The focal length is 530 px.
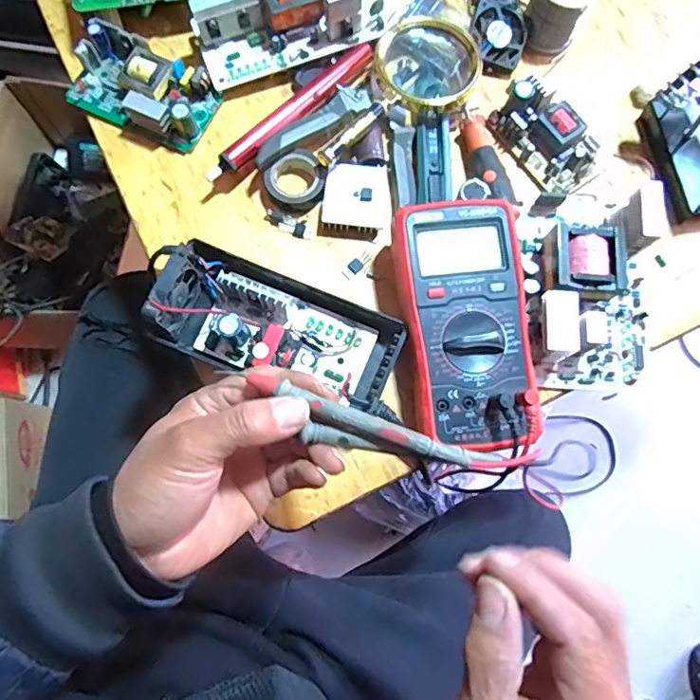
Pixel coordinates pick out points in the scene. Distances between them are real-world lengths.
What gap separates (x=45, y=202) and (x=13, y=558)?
896 mm

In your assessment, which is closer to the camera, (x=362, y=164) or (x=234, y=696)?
(x=234, y=696)

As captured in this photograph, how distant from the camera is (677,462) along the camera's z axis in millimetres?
967

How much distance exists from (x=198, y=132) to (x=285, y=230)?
0.394 ft

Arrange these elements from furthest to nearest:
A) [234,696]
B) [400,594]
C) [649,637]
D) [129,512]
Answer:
[649,637] > [400,594] > [234,696] > [129,512]

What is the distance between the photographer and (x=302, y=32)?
464 millimetres

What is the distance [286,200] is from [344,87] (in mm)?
119

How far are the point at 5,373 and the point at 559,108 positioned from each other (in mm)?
930

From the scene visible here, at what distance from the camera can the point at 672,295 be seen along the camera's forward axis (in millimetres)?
438

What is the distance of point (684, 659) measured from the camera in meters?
0.87

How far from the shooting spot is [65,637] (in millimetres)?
271

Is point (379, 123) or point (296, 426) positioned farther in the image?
point (379, 123)

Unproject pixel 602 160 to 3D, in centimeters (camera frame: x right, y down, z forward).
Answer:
(22.0, -16.5, 46.5)

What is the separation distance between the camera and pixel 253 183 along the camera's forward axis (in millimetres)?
453

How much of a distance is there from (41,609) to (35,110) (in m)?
0.94

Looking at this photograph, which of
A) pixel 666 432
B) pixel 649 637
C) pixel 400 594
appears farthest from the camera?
pixel 666 432

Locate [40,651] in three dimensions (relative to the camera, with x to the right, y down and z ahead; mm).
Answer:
(-161, 157, 277)

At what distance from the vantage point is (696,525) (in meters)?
0.93

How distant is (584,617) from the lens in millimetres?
237

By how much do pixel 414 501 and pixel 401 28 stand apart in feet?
2.00

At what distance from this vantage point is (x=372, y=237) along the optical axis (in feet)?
1.46

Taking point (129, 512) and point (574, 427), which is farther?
point (574, 427)

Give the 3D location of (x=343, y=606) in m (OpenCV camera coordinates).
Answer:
(-0.006, 0.242, 0.503)
